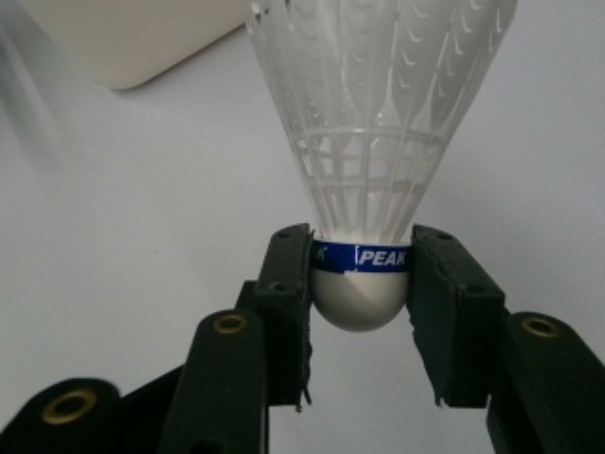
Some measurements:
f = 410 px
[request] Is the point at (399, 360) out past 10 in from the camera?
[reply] No
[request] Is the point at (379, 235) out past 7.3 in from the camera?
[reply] No
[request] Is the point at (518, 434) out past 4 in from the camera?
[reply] No
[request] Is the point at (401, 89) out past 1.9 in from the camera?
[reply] Yes
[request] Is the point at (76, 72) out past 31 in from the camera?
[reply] No
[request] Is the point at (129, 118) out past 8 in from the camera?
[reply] Yes
